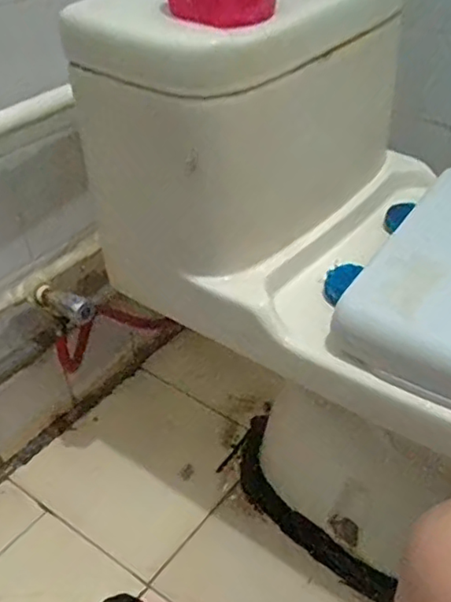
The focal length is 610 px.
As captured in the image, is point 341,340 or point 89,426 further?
point 89,426

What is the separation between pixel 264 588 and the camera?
0.789 m

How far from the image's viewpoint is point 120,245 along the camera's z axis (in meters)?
0.666

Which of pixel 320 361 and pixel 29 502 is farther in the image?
pixel 29 502

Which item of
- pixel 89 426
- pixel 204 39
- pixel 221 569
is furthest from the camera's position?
pixel 89 426

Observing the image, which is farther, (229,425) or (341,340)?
(229,425)

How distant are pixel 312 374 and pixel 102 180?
0.916 feet

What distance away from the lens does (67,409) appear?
102.3 cm

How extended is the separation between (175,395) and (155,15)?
2.183ft

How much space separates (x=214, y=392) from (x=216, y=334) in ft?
1.508

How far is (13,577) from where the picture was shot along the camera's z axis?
2.733 ft

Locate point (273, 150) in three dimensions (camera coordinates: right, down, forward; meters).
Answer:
(0.075, -0.227, 0.967)

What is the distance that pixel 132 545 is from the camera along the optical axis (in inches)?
33.73

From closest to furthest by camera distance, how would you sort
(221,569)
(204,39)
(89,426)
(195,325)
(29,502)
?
(204,39) → (195,325) → (221,569) → (29,502) → (89,426)

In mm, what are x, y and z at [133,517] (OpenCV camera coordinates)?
(-139, 326, 897)

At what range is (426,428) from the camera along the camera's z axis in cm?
51.4

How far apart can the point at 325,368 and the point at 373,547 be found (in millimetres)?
357

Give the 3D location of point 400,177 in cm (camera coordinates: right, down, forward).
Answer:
(22.0, -15.3, 78.0)

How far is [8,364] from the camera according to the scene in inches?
34.45

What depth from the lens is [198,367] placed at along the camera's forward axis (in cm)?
110.6

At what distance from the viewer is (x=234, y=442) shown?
0.974 meters

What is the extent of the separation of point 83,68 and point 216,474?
0.614 metres

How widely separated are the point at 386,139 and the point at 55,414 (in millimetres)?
663
